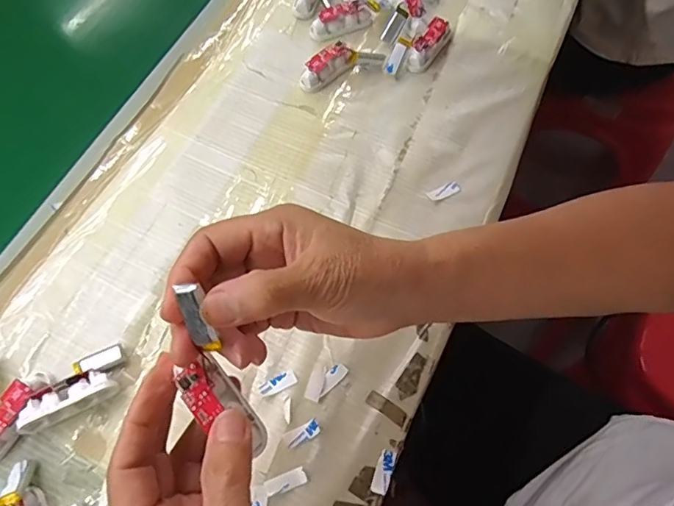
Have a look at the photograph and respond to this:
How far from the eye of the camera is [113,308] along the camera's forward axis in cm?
37.9

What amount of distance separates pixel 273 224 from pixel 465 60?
314 mm

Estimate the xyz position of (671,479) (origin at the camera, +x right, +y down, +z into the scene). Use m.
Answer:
(0.232, 0.157, 0.352)

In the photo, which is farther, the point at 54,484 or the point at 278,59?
the point at 278,59

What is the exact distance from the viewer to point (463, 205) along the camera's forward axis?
0.41 m

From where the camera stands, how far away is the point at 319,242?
25.1 centimetres

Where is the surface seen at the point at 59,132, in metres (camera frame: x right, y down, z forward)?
(-0.693, -0.300, 1.270)

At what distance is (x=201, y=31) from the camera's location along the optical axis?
50.9 cm

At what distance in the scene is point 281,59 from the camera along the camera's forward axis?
48.8cm

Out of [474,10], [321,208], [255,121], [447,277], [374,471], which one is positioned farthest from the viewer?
[474,10]

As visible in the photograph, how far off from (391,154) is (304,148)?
0.248ft

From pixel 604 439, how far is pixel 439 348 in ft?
0.59

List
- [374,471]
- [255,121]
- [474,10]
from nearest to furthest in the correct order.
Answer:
[374,471] → [255,121] → [474,10]

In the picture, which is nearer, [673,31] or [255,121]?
[255,121]

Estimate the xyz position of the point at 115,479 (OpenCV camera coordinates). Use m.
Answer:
(-0.098, 0.101, 0.226)

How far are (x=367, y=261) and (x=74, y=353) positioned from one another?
0.24 m

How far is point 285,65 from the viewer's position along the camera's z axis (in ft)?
1.59

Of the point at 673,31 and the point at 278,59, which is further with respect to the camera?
the point at 673,31

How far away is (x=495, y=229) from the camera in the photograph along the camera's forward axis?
295 mm

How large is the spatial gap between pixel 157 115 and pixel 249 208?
0.13 meters

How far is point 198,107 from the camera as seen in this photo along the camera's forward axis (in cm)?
46.4

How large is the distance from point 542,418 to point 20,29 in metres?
1.35

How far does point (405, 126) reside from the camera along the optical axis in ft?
1.48
